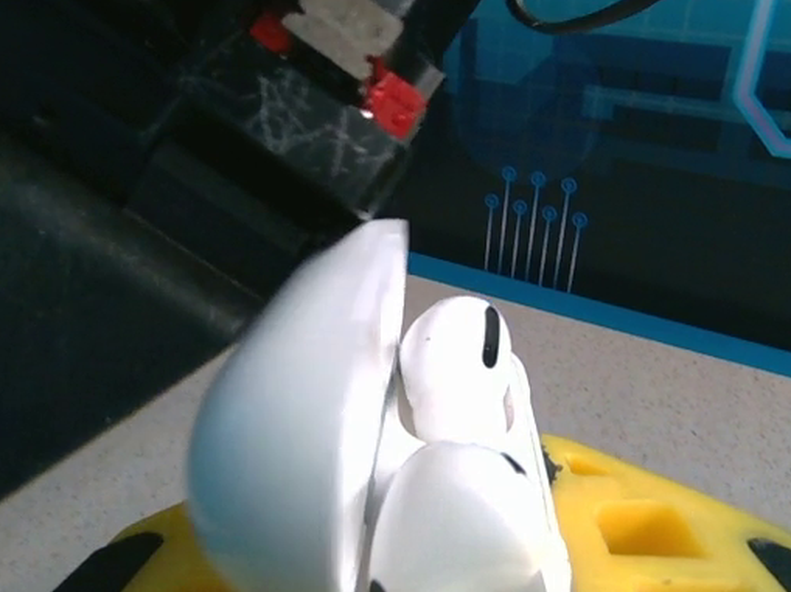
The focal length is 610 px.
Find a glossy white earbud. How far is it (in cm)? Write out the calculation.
Pixel: (462, 530)
Endpoints: (375, 532), (549, 532)
Apparent size = 549 - 375 = 174 px
Actual size ~ 1.7 cm
Depth = focal length * actual size / apparent size = 610 * 1.7 / 174 = 6.0 cm
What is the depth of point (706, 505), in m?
0.071
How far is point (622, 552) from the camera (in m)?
0.072
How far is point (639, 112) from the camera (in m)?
0.626
